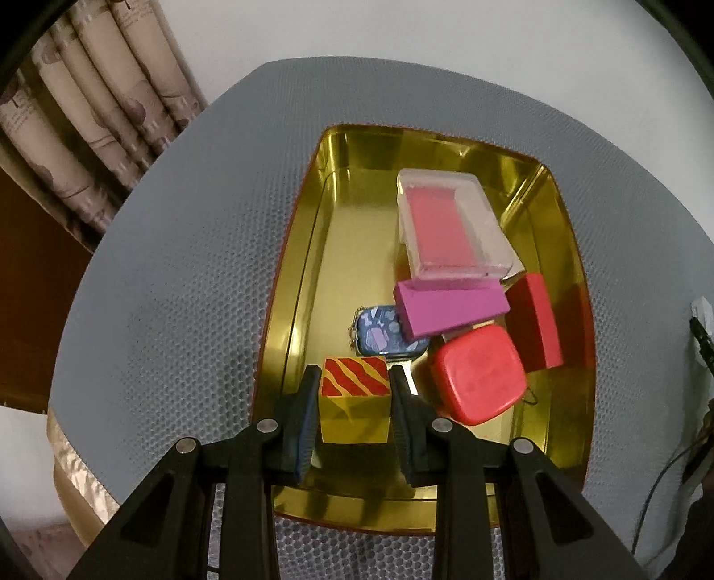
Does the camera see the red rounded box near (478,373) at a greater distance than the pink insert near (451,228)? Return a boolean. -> False
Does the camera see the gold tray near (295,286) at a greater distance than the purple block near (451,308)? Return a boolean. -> True
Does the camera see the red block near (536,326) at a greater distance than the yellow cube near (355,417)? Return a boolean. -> True
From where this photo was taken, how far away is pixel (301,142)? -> The distance between the lens and pixel (301,142) is 26.0 centimeters.
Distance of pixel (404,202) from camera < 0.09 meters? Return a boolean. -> False
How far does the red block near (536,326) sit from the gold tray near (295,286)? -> A straight line from the gold tray near (295,286) to the red block near (536,326) would be 15.4 centimeters long.
